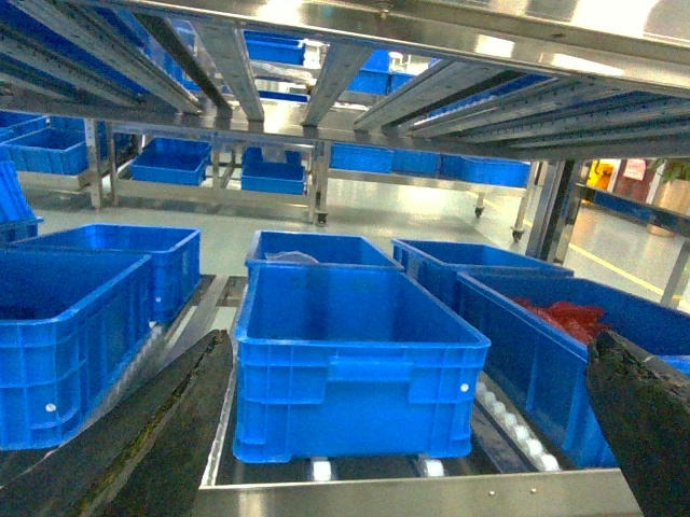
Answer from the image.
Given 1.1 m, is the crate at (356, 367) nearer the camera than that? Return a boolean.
true
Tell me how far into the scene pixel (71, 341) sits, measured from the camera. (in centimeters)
It's about 52.4 cm away.
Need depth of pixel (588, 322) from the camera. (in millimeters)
Roughly 945 mm from the viewpoint.
